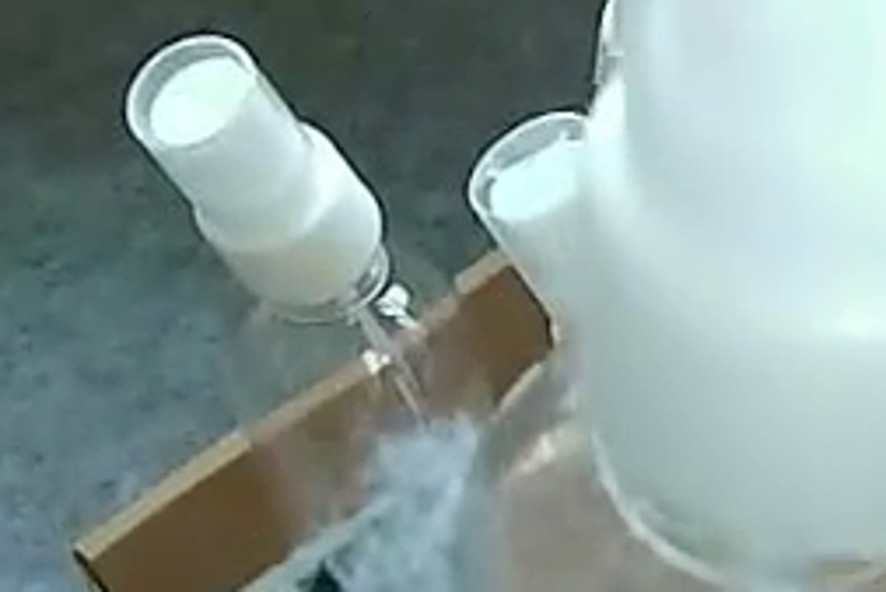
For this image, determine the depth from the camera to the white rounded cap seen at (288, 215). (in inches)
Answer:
It's 8.5 inches away.
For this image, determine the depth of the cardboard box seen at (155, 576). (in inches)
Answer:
It's 11.5 inches away.
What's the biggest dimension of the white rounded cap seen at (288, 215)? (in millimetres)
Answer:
About 45 millimetres.
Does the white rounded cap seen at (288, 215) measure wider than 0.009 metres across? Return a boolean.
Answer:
true
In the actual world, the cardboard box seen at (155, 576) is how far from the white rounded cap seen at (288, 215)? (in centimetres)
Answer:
Best guess: 10.8 centimetres.
